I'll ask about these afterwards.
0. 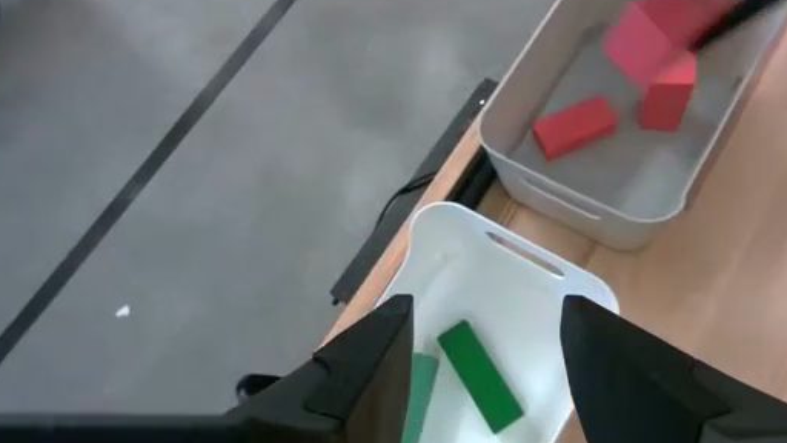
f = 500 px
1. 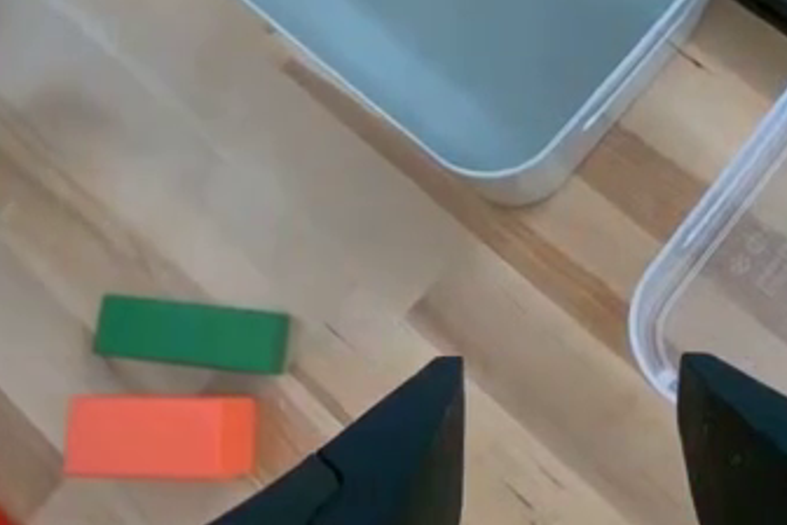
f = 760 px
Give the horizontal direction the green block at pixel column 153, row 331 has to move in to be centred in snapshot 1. right
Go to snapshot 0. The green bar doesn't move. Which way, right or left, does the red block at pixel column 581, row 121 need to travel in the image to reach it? left
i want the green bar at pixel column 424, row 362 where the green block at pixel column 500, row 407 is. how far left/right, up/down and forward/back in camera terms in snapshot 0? right: 5.0 cm, down: 2.5 cm and back: 2.1 cm
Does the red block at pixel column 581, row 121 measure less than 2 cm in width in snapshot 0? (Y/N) N
